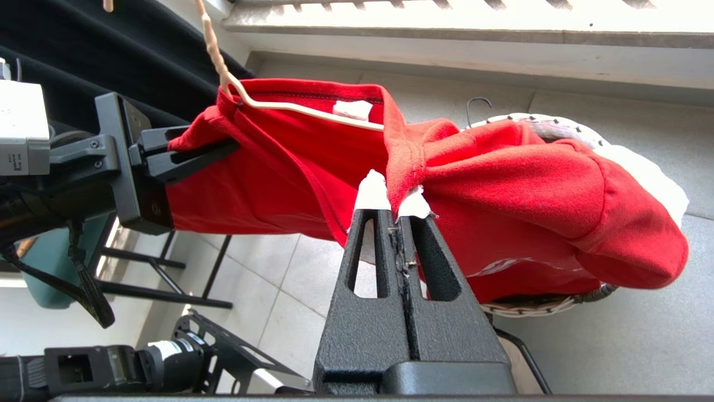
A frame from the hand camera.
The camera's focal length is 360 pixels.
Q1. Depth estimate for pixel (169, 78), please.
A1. It's roughly 65.1 cm from the lens.

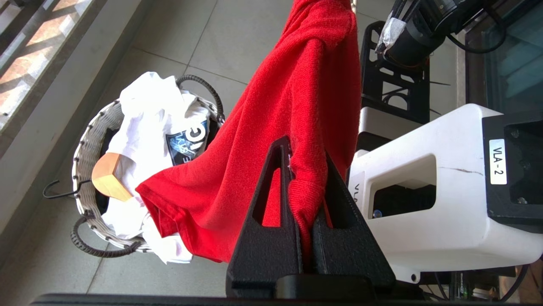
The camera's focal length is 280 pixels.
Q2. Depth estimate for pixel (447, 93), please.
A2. It's roughly 132.9 cm from the lens.

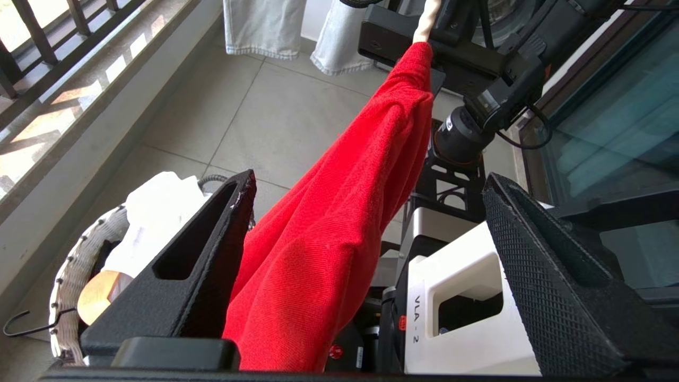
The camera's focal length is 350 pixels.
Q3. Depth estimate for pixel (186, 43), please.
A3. It's roughly 125.6 cm from the lens.

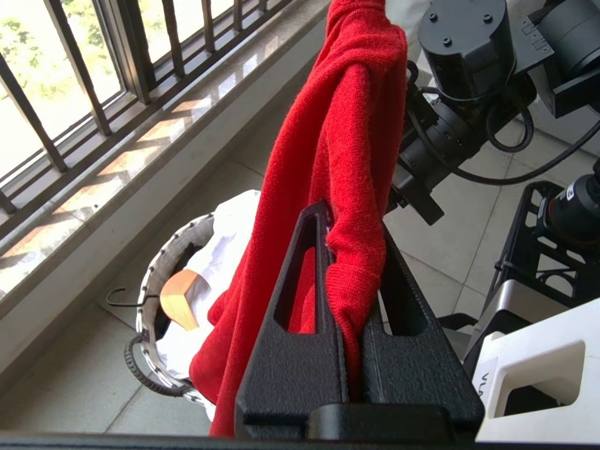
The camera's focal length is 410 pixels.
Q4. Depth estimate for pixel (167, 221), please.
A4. It's roughly 120.4 cm from the lens.

